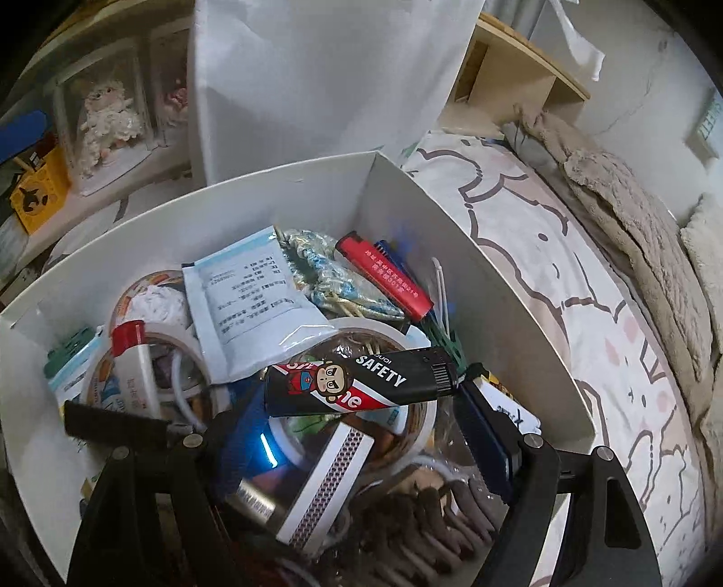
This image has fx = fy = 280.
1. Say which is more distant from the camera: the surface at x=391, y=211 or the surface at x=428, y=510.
The surface at x=391, y=211
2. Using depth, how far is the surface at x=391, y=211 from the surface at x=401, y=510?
8 inches
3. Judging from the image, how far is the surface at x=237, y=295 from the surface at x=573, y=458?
6 inches
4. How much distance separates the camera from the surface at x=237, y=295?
5 inches
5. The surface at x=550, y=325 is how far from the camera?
11 inches
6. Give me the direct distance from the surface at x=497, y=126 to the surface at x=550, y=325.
25 inches
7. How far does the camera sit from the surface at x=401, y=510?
4 inches
